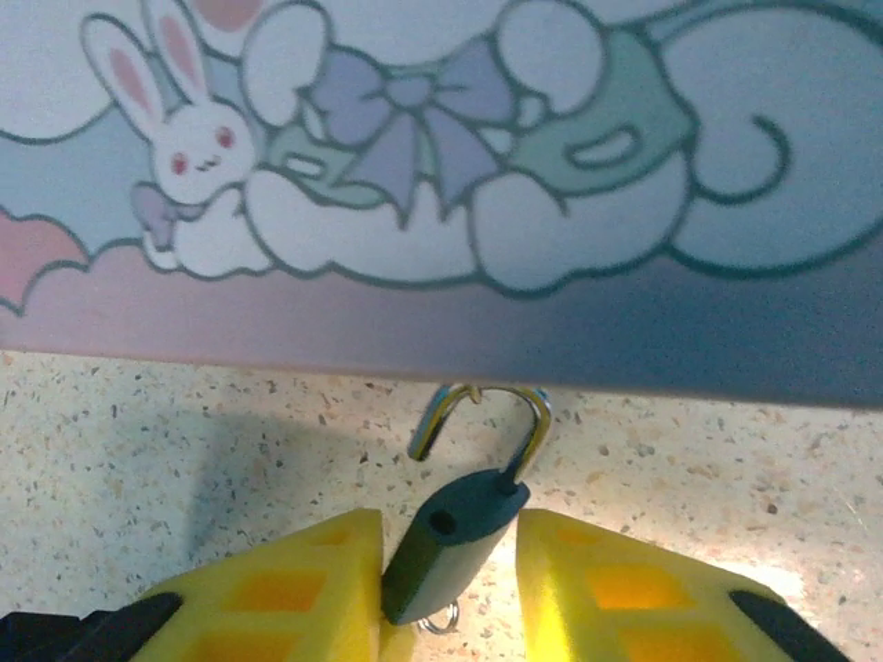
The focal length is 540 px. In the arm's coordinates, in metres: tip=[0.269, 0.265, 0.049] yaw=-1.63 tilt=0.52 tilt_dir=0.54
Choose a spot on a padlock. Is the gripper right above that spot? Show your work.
Padlock: at (449, 545)
Spot straight below the gripper: (451, 537)
Error right in the image ≈ 0.004 m
Error up in the image ≈ 0.004 m
Image right, in the arm's axes = (cos(yaw), sin(yaw)) = (cos(-1.63), sin(-1.63)) = (-0.059, -0.998)
Image up, in the arm's axes = (-sin(yaw), cos(yaw)) = (0.998, -0.059)
Move = error right × image right + error up × image up = 0.004 × (-0.059, -0.998) + 0.004 × (0.998, -0.059) = (0.004, -0.004) m
Target = tip + move = (0.269, 0.265) + (0.004, -0.004) = (0.273, 0.261) m
Distance to move = √(0.004² + (-0.004)²) = 0.006 m
Lined up (within 0.02 m)? 0.006 < 0.02, so yes
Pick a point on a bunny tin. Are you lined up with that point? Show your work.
Bunny tin: at (414, 179)
Spot straight below the gripper: (451, 537)
Error right in the image ≈ 0.009 m, after correcting for the viewing angle (in raw pixels, the point is left of the landing spot)
Error up in the image ≈ 0.051 m
Image right, in the arm's axes = (cos(yaw), sin(yaw)) = (cos(-1.63), sin(-1.63)) = (-0.059, -0.998)
Image up, in the arm's axes = (-sin(yaw), cos(yaw)) = (0.998, -0.059)
Move = error right × image right + error up × image up = 0.009 × (-0.059, -0.998) + 0.051 × (0.998, -0.059) = (0.050, -0.012) m
Target = tip + move = (0.269, 0.265) + (0.050, -0.012) = (0.319, 0.253) m
Distance to move = √(0.050² + (-0.012)²) = 0.051 m
Lined up (within 0.02 m)? 0.051 ≥ 0.02, so no
